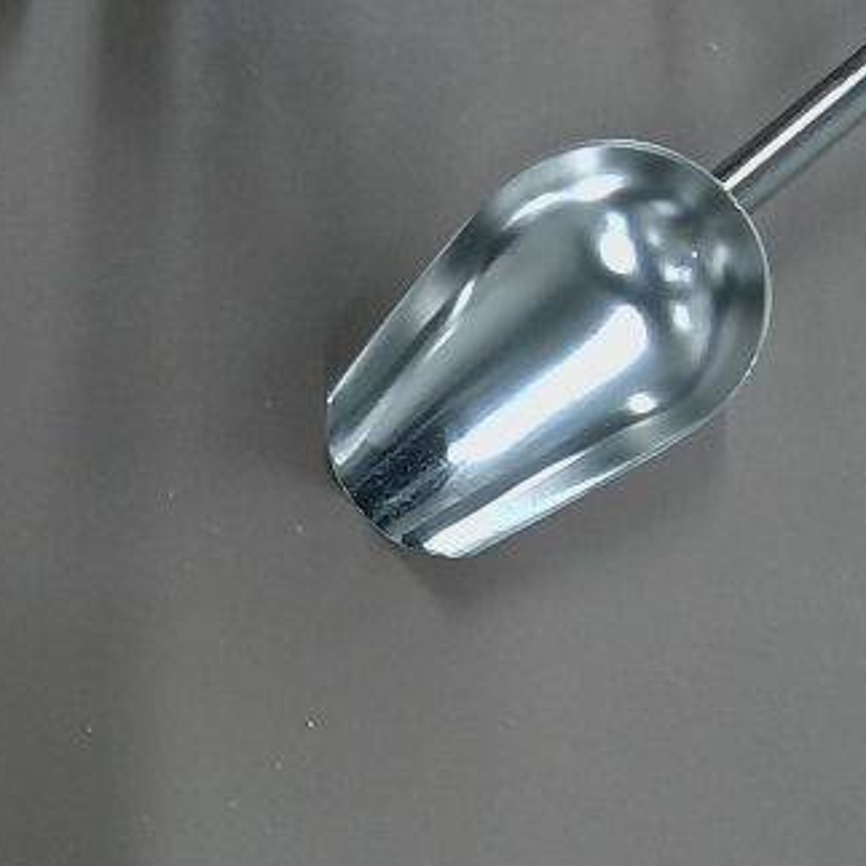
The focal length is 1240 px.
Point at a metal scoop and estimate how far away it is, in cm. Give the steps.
Location: (588, 317)
Opposite edges: (595, 143), (734, 391)
Size in pixels = √((734 - 595)² + (391 - 143)²) = 284 px
Real size ≈ 8.8 cm
Distance = focal length · real size / size in pixels = 1240 · 8.8 / 284 = 38.4 cm
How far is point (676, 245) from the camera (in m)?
0.39
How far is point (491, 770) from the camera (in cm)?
39.7
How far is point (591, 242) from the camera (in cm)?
39.9
